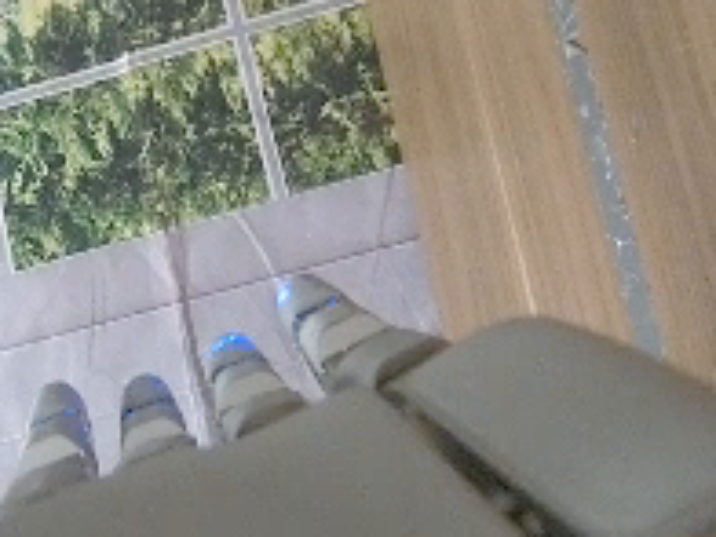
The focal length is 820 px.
What's the z-distance of the spot at pixel (703, 191) from the camera? A rough figure will do.
11 in
please estimate depth for the spot at pixel (447, 155)
A rough figure will do.
19 in
Find the distance between the spot at pixel (615, 323) and the camera. A rough figure will do.
13 in
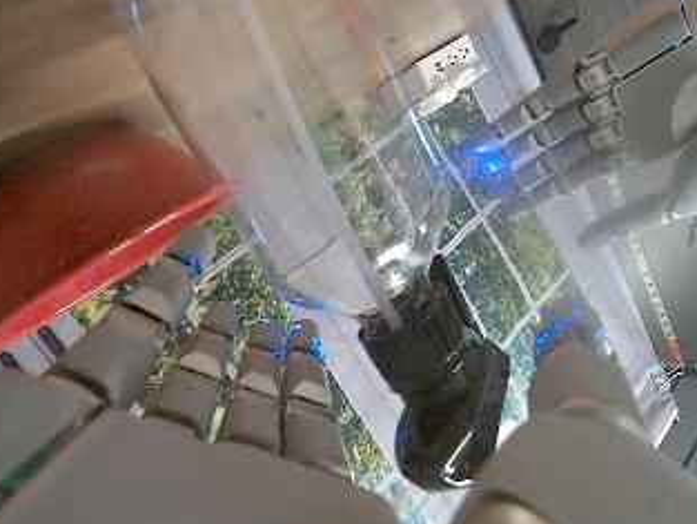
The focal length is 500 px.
What's the z-distance of the spot at pixel (419, 369) from the camera? A rough figure will do.
6 in
please estimate depth for the spot at pixel (675, 382)
A rough figure will do.
85 in
Find the distance between the spot at pixel (582, 85) and the camera. A rough figure will do.
14 in
